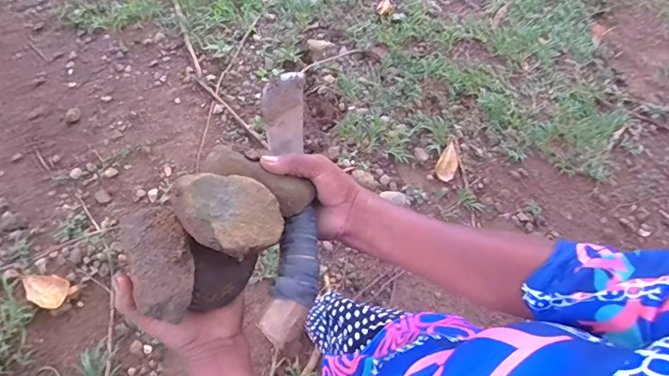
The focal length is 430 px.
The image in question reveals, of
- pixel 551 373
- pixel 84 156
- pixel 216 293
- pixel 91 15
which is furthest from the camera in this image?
pixel 91 15

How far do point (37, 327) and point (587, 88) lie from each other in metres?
2.638

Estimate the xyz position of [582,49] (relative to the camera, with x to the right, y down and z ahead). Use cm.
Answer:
(141.6, -79.0, 248.2)

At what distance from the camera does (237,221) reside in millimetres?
370

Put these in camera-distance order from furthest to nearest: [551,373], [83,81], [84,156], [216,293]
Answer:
[83,81] > [84,156] > [216,293] > [551,373]

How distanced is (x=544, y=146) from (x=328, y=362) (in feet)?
5.599

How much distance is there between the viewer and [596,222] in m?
1.789

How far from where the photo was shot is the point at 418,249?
41.5 centimetres

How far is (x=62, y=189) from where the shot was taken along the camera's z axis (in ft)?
5.165

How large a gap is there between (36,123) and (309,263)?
1.755 meters

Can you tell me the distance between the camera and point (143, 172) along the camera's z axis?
1640 mm

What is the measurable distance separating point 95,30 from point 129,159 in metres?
0.722

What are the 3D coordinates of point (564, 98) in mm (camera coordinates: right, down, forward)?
(1152, -448, 2170)

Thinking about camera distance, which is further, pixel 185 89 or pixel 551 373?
pixel 185 89

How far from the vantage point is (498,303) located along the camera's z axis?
0.403 m

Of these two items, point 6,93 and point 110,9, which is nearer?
point 6,93

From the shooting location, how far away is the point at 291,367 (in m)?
1.304

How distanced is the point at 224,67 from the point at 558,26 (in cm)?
191.9

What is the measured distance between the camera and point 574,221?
1778 mm

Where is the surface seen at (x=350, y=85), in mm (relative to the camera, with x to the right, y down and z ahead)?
(70, -450, 1907)

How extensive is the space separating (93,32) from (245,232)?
6.543 feet

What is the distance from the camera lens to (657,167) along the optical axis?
208.2 centimetres

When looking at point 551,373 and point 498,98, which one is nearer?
point 551,373
